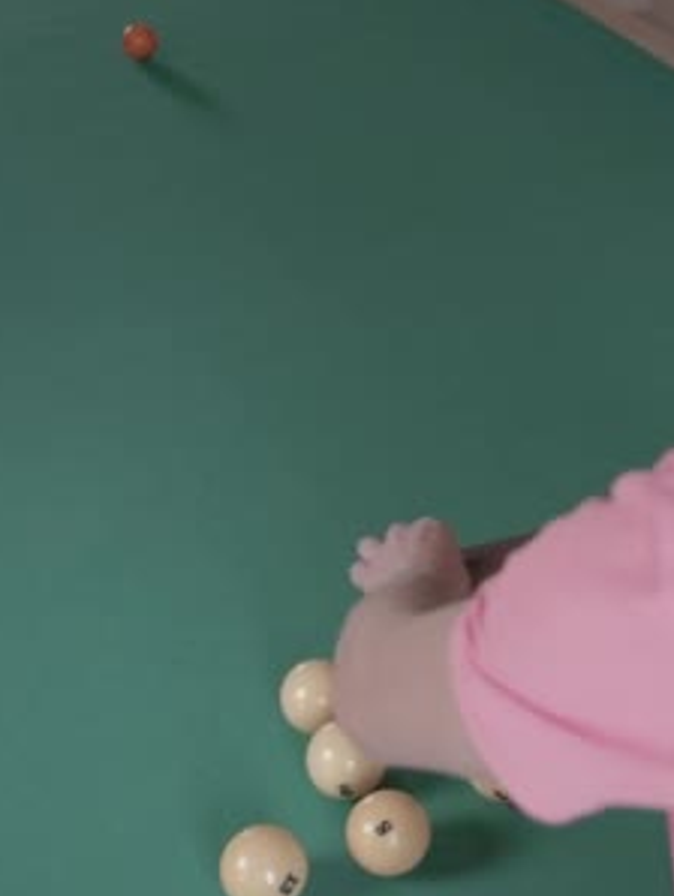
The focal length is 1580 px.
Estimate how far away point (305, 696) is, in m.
1.43
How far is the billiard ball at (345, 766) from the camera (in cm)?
136.8
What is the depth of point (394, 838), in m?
1.31
